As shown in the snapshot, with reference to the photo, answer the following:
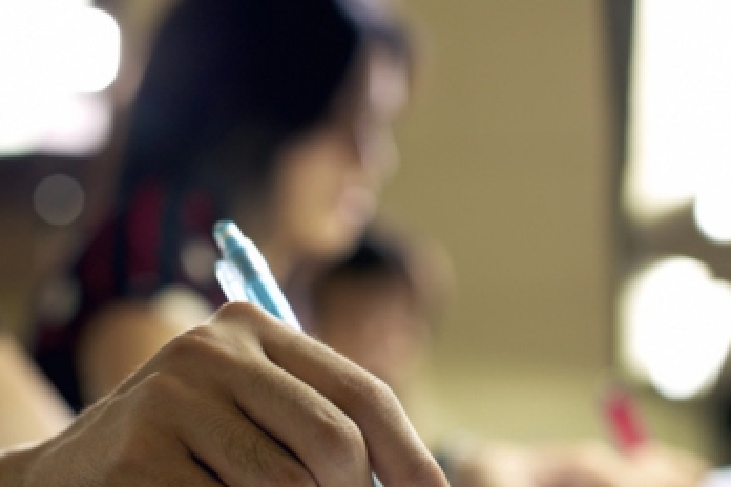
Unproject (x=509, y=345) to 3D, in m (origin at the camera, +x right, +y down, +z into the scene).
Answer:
(0.35, 0.25, 2.91)

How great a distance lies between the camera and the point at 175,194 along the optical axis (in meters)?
1.13

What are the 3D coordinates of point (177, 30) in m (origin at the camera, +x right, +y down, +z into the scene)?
(-0.20, -0.22, 1.25)

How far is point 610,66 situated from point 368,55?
471mm

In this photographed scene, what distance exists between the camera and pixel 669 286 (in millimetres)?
1421

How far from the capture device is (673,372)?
2.31 metres

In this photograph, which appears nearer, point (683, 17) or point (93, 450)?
point (93, 450)

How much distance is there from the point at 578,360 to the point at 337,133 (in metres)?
1.75

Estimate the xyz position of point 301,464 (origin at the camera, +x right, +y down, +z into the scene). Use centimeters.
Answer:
(-2, 7, 39)

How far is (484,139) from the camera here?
2652 mm

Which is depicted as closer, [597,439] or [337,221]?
[337,221]

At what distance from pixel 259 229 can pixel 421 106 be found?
142cm

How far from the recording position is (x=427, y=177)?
272cm

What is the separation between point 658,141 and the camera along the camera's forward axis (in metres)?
0.96

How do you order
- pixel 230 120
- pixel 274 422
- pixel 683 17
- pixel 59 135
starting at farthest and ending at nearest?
pixel 59 135 > pixel 230 120 > pixel 683 17 > pixel 274 422

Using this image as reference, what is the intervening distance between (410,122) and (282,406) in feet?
7.53

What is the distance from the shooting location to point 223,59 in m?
1.22

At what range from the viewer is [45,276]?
2.41 metres

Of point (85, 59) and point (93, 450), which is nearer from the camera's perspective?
point (93, 450)

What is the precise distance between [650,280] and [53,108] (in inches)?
51.3

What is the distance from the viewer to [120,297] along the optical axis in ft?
3.44

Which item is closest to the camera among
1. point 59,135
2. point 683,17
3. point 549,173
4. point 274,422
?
point 274,422
